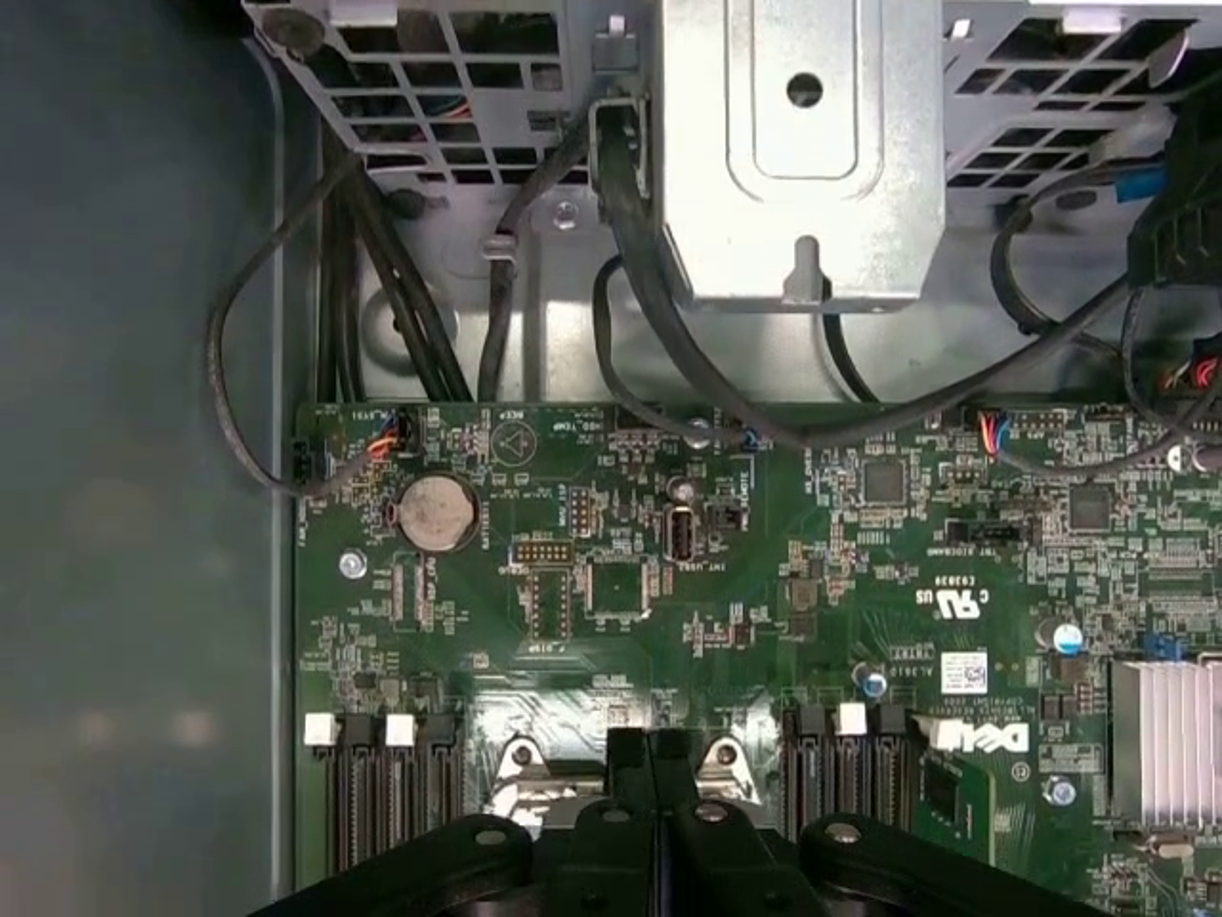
- Is the breadth of the round coin battery smaller than 5 centimetres? Write 1 for yes and 0 for no.
- 1
- Of the grey metal drive cage and the round coin battery, which one is farther from the camera?
- The round coin battery.
